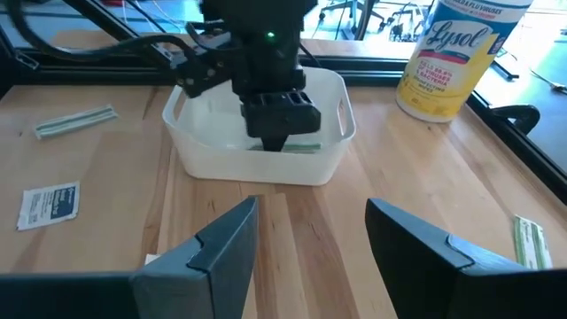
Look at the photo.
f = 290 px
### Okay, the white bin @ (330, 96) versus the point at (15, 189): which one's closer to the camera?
point at (15, 189)

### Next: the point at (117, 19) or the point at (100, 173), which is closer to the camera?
point at (100, 173)

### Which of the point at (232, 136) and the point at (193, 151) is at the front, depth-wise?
point at (193, 151)

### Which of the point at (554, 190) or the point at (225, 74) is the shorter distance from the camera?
point at (225, 74)

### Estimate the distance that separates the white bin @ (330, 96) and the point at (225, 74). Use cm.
19.0

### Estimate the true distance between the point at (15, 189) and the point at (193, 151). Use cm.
19.0

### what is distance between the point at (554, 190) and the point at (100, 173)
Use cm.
57.8

